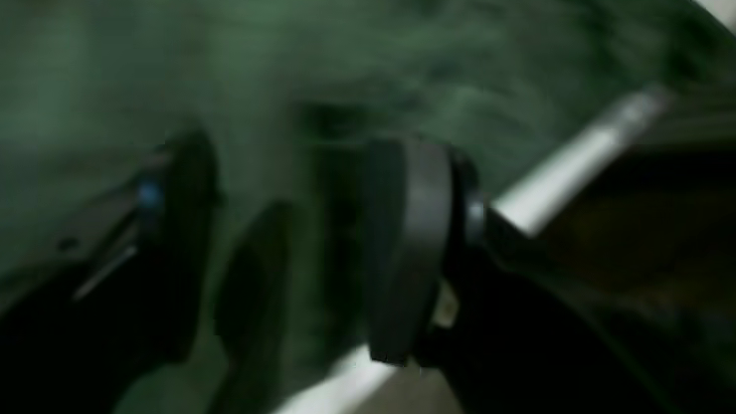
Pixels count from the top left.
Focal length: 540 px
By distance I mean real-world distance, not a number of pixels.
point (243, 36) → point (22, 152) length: 6 cm
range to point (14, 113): 11 cm
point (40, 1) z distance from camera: 11 cm
